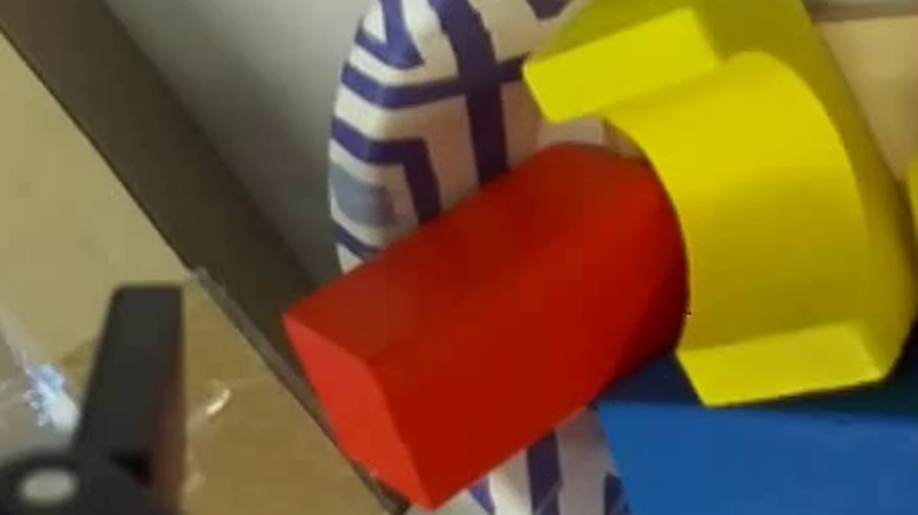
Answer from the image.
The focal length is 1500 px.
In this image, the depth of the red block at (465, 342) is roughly two hundred twenty-one millimetres.
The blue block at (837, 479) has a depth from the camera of two hundred seventeen millimetres.
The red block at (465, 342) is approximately thirty-seven millimetres in width.
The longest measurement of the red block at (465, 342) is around sixty-two millimetres.
